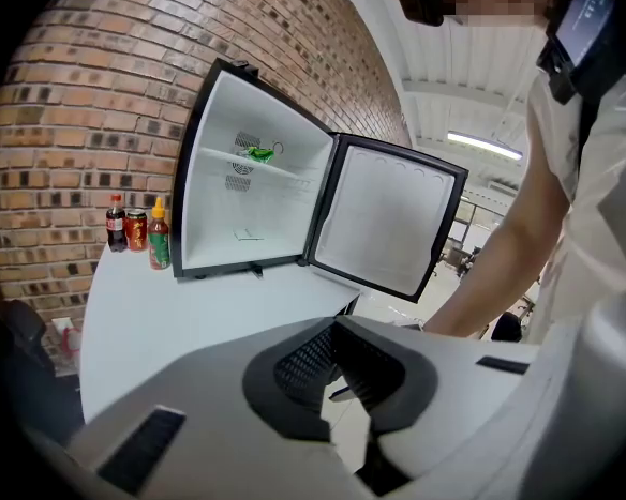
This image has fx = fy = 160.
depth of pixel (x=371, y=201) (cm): 44.8
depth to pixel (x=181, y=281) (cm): 33.8
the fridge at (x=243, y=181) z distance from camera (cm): 52.2
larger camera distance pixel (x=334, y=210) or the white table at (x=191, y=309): pixel (x=334, y=210)
